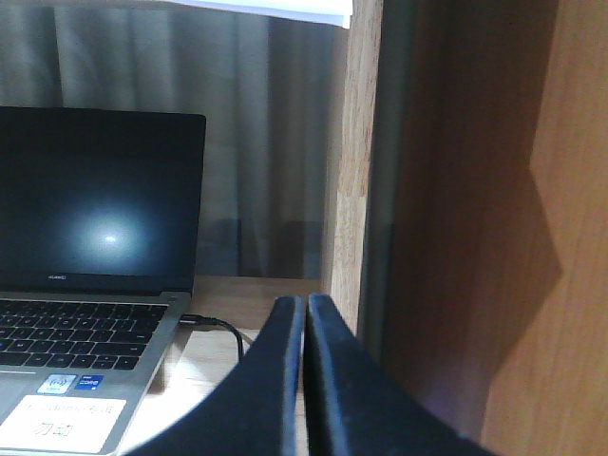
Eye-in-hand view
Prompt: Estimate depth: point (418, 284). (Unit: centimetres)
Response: 64.4cm

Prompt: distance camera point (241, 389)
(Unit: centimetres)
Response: 7.4cm

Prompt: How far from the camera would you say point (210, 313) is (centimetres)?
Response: 51.9cm

